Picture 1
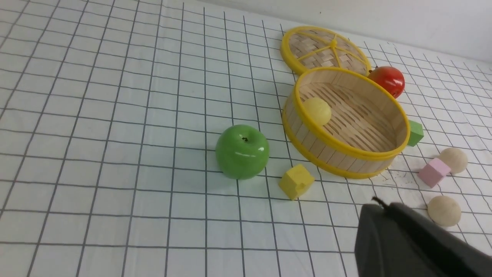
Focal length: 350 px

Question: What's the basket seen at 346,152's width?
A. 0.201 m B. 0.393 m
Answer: A

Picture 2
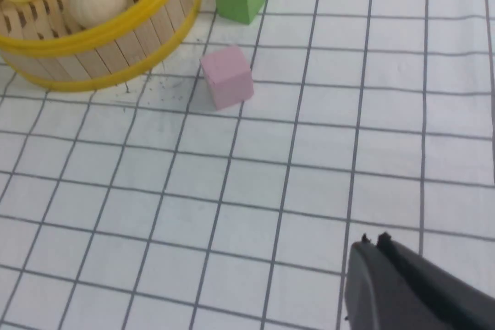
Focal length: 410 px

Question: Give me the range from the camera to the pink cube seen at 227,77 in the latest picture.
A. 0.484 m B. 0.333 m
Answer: B

